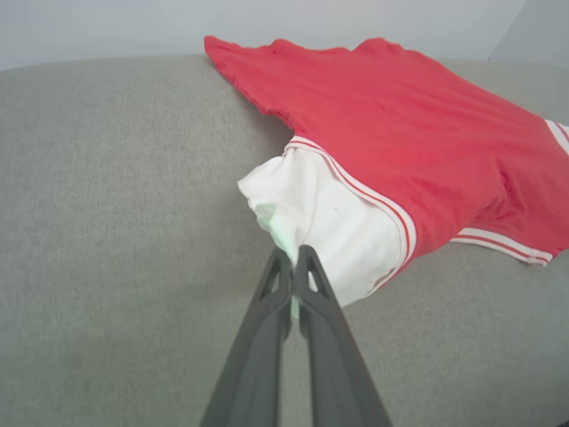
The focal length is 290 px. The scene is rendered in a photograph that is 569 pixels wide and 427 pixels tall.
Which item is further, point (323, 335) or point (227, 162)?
point (227, 162)

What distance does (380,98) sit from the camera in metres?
0.325

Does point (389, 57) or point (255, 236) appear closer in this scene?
point (255, 236)

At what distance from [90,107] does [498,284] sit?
447mm

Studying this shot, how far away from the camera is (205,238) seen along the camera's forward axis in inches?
9.68

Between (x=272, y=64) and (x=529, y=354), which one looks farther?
(x=272, y=64)

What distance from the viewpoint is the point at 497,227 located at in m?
0.264

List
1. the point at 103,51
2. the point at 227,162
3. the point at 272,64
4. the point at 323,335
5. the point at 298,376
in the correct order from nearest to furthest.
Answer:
the point at 323,335 < the point at 298,376 < the point at 227,162 < the point at 272,64 < the point at 103,51

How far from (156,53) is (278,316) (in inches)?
23.02

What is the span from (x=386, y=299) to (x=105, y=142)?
0.988ft

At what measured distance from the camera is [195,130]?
30.1 centimetres

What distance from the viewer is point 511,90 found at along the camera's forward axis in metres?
0.402

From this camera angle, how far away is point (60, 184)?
26.4cm

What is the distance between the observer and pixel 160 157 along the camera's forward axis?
0.281 metres

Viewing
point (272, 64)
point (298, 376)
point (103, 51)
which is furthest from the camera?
point (103, 51)

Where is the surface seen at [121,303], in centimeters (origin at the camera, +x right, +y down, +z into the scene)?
(-12.0, 6.7, 22.0)

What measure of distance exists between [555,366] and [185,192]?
1.213ft

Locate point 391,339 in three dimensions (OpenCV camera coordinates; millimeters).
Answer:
(85, 100, 230)

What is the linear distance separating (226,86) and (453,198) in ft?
0.889

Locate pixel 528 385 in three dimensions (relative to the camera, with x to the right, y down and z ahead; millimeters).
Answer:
(211, 149, 235)

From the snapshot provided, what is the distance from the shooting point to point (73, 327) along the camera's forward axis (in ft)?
0.693

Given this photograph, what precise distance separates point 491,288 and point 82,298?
13.39 inches

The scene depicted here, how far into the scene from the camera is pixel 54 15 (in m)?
0.430
